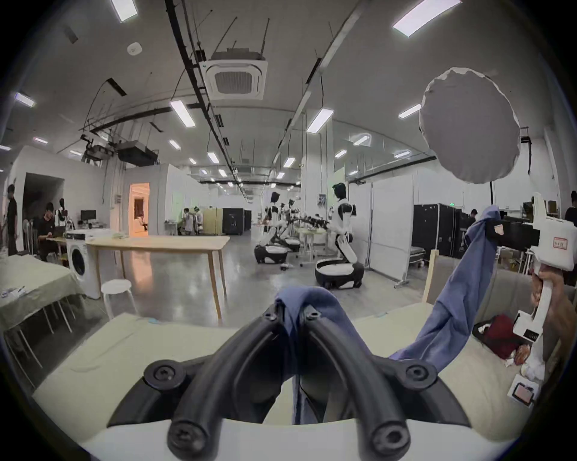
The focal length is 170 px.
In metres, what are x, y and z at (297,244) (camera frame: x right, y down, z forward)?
(0.243, 0.368, 4.656)

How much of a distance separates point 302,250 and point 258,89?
13.196ft

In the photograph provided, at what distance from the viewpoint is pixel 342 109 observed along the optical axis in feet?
16.376

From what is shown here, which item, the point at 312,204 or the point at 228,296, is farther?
the point at 312,204

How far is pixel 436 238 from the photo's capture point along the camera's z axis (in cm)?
287.4

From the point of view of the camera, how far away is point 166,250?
1.241 metres

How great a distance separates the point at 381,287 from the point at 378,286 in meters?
0.085

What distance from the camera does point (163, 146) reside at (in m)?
5.817

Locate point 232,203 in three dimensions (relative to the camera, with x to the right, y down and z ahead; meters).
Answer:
(-2.518, -1.261, 7.357)

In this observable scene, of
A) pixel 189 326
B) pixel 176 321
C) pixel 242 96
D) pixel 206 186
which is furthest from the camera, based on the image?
pixel 206 186

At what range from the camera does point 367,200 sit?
318.9 centimetres

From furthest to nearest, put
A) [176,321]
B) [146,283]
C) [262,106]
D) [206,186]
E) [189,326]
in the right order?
[206,186], [262,106], [146,283], [176,321], [189,326]

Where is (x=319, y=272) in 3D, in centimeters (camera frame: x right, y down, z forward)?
(43.0, 59.8, 235.9)

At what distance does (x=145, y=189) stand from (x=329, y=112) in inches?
269.70

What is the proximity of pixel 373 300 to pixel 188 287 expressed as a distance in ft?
8.389

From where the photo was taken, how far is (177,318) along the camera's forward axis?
1372mm

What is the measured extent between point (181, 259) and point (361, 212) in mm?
4306

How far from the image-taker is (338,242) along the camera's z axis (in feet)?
7.807

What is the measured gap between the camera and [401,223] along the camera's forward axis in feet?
7.677

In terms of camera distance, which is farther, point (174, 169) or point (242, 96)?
point (174, 169)

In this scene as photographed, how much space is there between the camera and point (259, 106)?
499.6 cm

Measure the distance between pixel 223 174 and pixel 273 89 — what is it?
14.461 feet

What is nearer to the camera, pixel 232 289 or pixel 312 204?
pixel 232 289
